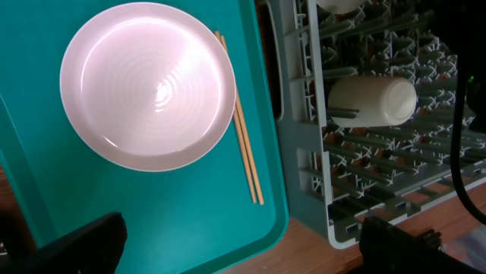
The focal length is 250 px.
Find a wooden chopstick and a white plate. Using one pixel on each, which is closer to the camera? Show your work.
Wooden chopstick: at (241, 132), depth: about 33.9 cm
White plate: at (149, 87), depth: about 28.9 cm
Compare the depths: 28.9 < 33.9
Closer to the camera: white plate
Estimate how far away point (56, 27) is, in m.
0.253
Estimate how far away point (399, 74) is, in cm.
41.2
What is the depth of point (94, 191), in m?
0.287
